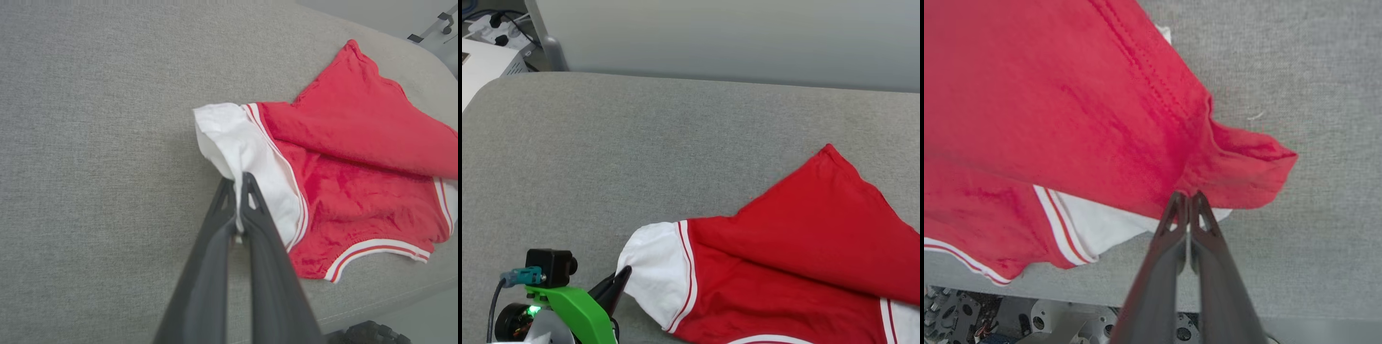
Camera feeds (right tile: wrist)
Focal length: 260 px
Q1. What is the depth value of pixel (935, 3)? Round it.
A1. 6 in

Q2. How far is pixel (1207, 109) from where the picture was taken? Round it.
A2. 5 in

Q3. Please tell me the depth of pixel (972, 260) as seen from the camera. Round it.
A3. 7 in

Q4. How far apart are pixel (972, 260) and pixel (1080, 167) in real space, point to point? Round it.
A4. 5 in

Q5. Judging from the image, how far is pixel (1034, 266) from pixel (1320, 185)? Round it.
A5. 8 in

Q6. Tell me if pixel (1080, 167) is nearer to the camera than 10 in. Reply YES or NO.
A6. YES

